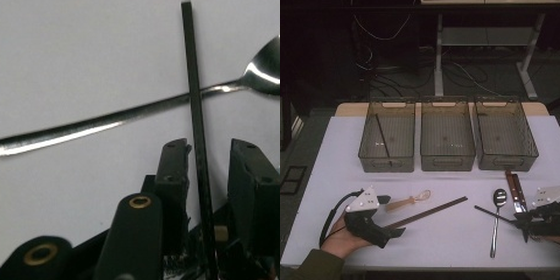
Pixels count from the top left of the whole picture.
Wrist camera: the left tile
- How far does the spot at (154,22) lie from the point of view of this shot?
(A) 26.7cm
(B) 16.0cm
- B
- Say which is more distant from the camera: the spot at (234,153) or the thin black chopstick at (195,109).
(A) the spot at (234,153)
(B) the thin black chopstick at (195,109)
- B
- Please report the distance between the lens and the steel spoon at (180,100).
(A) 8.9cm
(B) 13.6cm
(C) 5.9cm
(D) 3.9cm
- B
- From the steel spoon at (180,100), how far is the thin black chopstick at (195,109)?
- 1.0cm
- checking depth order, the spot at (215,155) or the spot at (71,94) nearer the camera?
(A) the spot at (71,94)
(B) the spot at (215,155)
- B
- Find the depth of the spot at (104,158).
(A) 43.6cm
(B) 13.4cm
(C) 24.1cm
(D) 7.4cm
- B
